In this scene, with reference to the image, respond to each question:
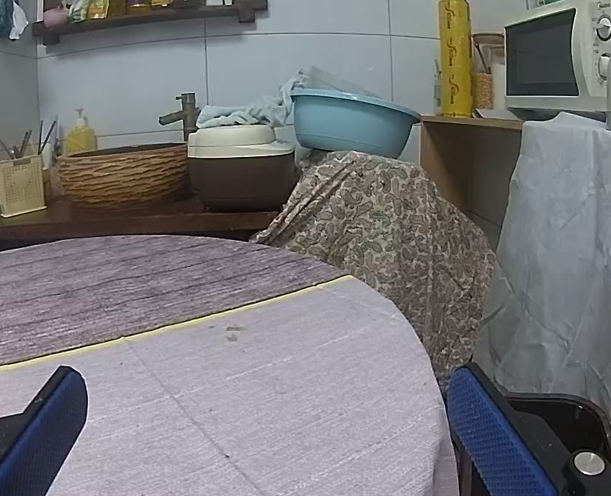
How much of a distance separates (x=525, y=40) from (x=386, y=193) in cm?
51.5

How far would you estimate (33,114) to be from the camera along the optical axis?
124.7 cm

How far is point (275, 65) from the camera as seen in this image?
52.59 inches

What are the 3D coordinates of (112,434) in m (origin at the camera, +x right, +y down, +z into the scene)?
(-0.136, 0.136, 0.284)

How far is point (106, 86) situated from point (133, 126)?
0.545 feet

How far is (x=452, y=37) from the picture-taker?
1155 mm

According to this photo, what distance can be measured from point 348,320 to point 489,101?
95.4cm

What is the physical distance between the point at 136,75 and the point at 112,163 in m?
0.501

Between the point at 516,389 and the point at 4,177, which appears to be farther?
the point at 4,177

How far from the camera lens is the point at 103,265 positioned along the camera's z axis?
62.9 centimetres

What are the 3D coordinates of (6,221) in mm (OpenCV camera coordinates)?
(-785, -68, 1006)

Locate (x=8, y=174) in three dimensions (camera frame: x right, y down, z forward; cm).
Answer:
(-79.8, -19.8, 102.0)

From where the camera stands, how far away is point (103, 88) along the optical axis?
51.08 inches

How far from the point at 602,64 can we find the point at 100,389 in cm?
89.7

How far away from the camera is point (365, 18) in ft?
4.313

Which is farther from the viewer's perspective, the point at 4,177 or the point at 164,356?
the point at 4,177

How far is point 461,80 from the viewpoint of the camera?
1182 millimetres

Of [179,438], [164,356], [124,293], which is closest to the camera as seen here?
[179,438]

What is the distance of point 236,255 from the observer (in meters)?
0.676

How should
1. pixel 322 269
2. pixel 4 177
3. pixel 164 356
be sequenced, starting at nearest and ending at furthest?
1. pixel 164 356
2. pixel 322 269
3. pixel 4 177

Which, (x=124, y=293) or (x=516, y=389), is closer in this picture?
(x=124, y=293)

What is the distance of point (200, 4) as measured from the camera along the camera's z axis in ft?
3.858

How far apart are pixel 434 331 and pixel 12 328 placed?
927mm
